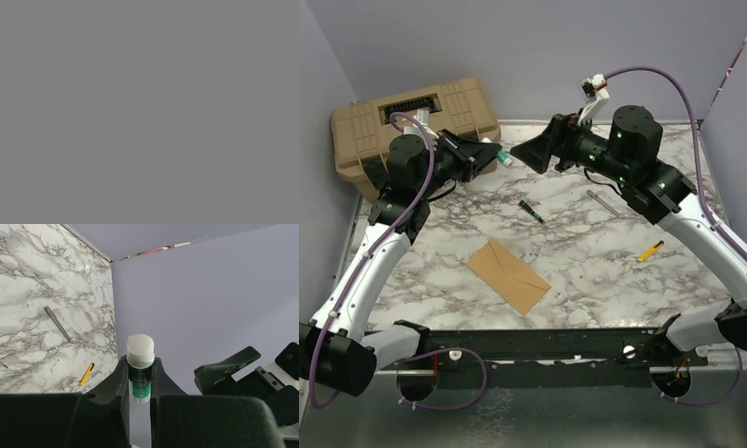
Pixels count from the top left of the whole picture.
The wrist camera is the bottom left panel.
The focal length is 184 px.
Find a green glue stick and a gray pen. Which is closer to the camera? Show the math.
Green glue stick: pixel (140, 351), depth ≈ 11.6 cm
Gray pen: pixel (58, 323), depth ≈ 53.2 cm
Depths: 11.6 < 53.2
Answer: green glue stick
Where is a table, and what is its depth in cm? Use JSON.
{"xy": [28, 294], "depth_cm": 45.1}
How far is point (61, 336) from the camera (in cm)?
54.2
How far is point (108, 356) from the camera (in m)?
0.795
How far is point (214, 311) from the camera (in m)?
0.787
